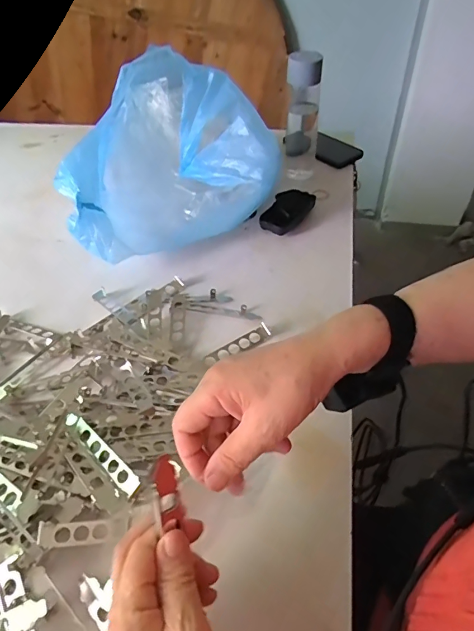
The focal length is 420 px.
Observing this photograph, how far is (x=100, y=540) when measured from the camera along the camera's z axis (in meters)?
0.36

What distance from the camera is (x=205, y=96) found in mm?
583

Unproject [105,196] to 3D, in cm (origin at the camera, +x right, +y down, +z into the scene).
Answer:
(-19.2, -17.3, 61.2)

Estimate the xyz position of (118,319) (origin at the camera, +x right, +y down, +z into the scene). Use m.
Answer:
(-0.156, 0.005, 0.549)

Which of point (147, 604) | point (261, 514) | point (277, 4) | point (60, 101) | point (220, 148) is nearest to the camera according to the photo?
point (147, 604)

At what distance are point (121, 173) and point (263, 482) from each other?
516 millimetres

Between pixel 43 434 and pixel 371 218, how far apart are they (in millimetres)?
1658

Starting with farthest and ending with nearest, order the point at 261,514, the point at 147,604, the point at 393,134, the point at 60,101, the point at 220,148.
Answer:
the point at 393,134 → the point at 60,101 → the point at 220,148 → the point at 261,514 → the point at 147,604

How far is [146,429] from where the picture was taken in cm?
43.6

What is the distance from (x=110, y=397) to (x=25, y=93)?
1401mm

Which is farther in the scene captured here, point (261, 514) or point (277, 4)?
point (277, 4)

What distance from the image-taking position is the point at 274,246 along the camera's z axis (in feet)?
2.06

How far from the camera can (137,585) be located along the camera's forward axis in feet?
0.86

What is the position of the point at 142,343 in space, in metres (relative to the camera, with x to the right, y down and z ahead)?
(-0.114, 0.034, 0.505)

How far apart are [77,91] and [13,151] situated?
698 mm

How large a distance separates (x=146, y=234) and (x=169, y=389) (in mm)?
272

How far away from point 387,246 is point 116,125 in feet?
3.90

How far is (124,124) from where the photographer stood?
2.227 feet

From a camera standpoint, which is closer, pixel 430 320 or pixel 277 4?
pixel 430 320

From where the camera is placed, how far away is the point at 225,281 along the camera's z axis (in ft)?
1.94

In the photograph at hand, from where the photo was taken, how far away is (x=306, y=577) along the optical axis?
14.00 inches

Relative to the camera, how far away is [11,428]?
0.42 meters

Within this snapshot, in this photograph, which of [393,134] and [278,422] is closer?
[278,422]
